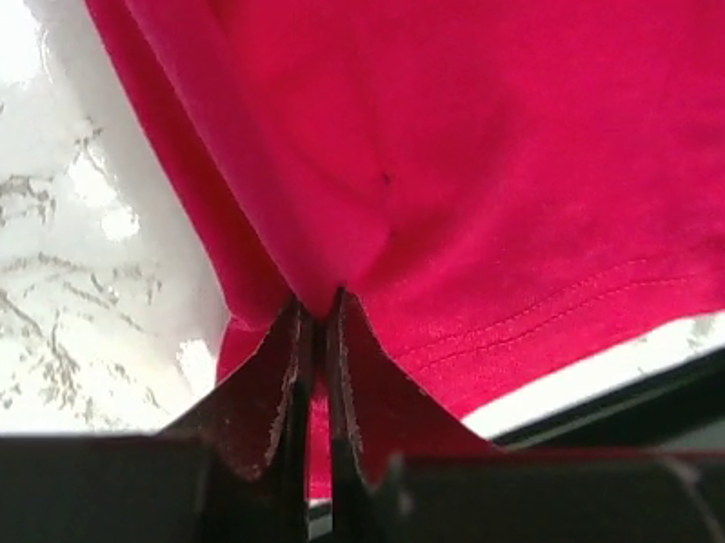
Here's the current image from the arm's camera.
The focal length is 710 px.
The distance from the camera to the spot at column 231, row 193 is 15 cm.
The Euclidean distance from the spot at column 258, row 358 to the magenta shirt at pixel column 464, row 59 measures 8 cm.
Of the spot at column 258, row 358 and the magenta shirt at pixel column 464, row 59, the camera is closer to the spot at column 258, row 358.
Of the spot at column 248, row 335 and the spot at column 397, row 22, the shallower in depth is the spot at column 397, row 22.
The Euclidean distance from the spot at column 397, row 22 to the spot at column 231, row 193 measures 5 cm.
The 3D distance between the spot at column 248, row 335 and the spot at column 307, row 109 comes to 6 cm.
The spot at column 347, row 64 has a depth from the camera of 14 cm.
